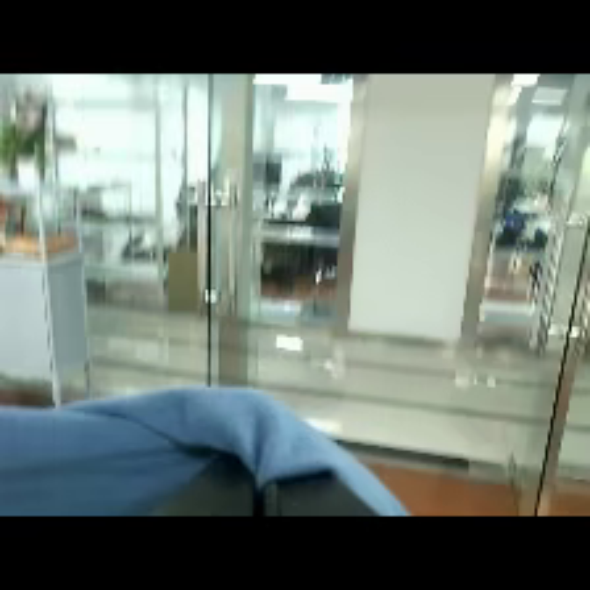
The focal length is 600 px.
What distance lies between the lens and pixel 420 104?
4.847 ft

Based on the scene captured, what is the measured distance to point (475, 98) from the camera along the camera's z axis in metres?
1.450
